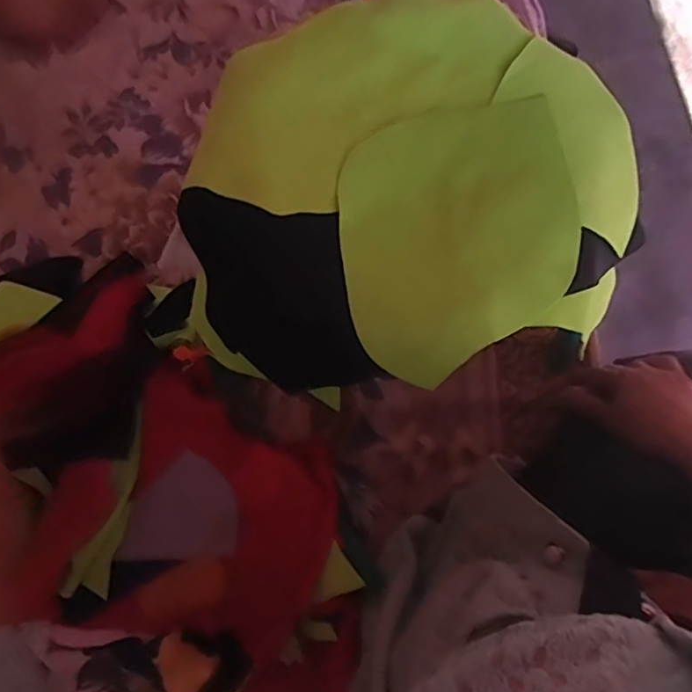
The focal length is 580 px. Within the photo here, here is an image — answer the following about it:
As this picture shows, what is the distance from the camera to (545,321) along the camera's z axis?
0.342 metres

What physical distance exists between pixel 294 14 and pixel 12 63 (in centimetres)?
37.7

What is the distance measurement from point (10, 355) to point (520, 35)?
43.1cm

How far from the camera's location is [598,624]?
0.283 m

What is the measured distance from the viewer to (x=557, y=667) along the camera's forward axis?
0.264 metres

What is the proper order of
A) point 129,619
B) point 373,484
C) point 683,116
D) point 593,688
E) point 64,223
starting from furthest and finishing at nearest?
point 683,116
point 64,223
point 373,484
point 129,619
point 593,688

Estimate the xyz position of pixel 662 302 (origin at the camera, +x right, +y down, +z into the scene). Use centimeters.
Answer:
(66.7, -9.2, 121.6)

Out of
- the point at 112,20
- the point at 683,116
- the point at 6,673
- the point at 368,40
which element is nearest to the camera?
the point at 6,673

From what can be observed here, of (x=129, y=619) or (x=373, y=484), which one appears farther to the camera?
(x=373, y=484)

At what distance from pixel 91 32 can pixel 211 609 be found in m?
0.751

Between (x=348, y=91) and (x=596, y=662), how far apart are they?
36.9cm

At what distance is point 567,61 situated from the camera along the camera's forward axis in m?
0.394

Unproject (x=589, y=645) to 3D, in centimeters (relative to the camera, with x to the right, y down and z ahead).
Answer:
(11.6, 14.2, 27.1)

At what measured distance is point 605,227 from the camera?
0.396 metres

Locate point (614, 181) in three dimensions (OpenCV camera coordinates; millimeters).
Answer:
(180, -110, 389)

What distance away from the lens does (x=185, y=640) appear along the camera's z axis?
518 millimetres

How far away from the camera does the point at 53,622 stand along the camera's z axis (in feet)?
1.642

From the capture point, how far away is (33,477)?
50.3 cm

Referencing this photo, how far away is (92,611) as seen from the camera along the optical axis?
1.635 feet

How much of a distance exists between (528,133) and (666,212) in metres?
1.072

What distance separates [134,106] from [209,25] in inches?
6.31

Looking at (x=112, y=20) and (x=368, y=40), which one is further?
(x=112, y=20)

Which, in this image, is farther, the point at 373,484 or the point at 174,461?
the point at 373,484
